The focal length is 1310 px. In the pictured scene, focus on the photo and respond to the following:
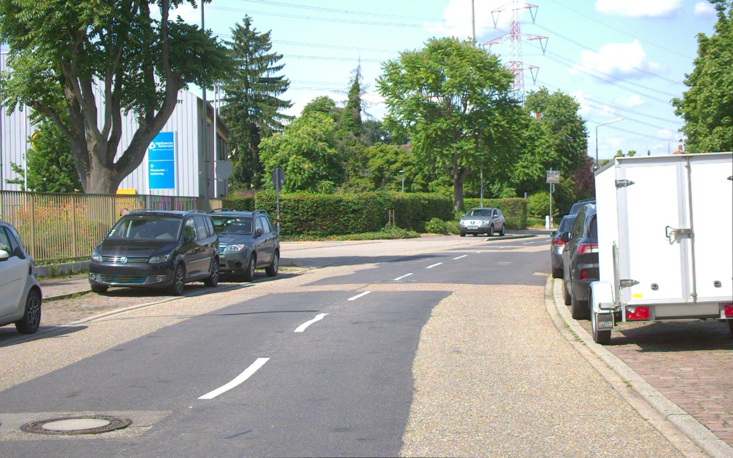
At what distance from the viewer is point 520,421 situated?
9.57m

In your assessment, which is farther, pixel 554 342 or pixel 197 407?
pixel 554 342

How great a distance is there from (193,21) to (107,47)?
10.6 feet

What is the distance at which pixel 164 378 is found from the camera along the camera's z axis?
39.4 feet

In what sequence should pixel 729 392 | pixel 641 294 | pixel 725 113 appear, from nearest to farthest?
pixel 729 392 → pixel 641 294 → pixel 725 113

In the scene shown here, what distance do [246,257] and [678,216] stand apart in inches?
696

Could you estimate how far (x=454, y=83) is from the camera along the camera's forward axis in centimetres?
7903

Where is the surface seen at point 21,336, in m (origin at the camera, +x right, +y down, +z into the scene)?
(-4.54, 1.48, 17.32)

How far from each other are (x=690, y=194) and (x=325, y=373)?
4.39m

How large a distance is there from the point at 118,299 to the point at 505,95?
57283 mm

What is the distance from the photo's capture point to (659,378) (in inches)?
541

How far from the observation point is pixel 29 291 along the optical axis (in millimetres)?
16928

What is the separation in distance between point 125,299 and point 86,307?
1744mm

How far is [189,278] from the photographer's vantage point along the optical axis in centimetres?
2550

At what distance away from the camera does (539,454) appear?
831 centimetres

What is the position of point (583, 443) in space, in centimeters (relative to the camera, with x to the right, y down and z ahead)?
(146, 145, 871)

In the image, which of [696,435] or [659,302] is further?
[659,302]

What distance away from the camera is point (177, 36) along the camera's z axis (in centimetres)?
3619

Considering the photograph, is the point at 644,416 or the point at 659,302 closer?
the point at 644,416

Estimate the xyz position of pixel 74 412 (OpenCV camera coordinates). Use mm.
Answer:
(-2235, 1445, 10092)

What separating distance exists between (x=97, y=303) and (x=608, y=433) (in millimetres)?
15796

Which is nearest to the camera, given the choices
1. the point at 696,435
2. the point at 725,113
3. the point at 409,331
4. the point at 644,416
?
the point at 696,435

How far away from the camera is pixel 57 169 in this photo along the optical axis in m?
52.7
